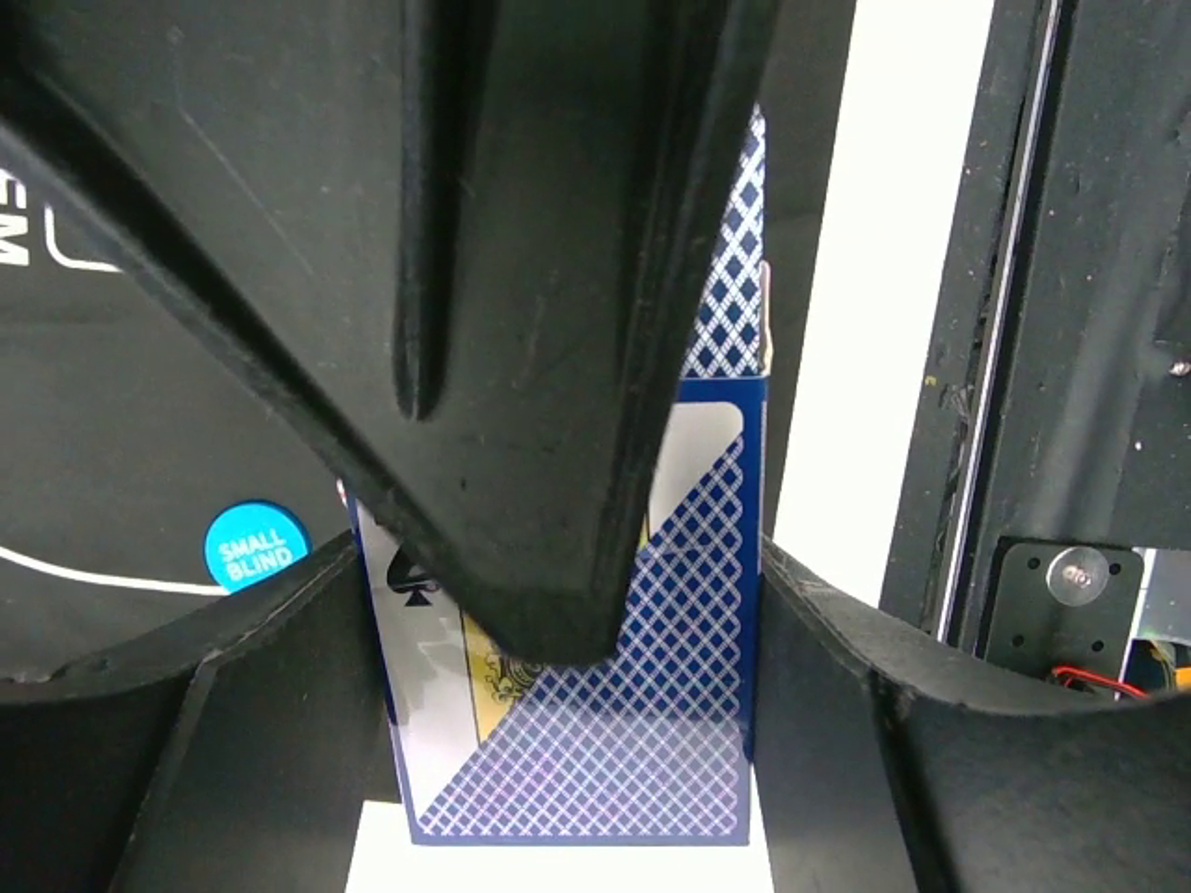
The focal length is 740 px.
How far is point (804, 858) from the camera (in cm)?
9.7
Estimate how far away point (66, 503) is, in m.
0.352
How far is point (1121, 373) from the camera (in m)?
0.338
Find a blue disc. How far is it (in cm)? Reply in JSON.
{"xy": [254, 540], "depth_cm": 35.1}
